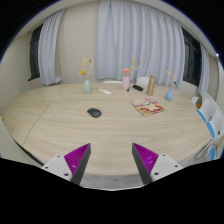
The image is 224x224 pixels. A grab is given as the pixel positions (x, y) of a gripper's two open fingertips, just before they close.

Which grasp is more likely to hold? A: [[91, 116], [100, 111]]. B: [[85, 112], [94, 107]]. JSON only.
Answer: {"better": "A", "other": "slips"}

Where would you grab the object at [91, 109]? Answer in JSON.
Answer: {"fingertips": [[90, 116], [102, 113]]}

